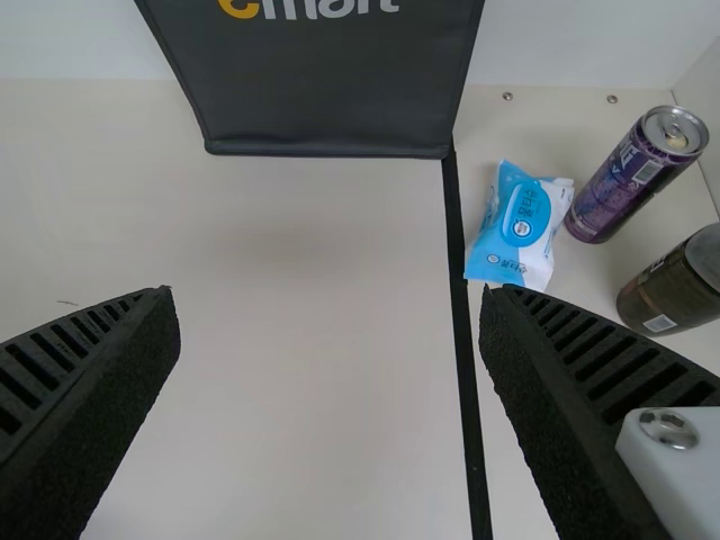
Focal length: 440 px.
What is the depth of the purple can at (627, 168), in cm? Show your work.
Real span ~ 5.3 cm
Edges: (612, 153), (652, 193)
Span in pixels = sqrt((652 - 612)**2 + (193 - 153)**2) = 57 px
Distance from the camera = focal length * real span / span in pixels = 440 * 5.3 / 57 = 40.9 cm
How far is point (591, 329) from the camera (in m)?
0.09
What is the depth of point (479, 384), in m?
0.43
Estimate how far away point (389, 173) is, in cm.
53.8
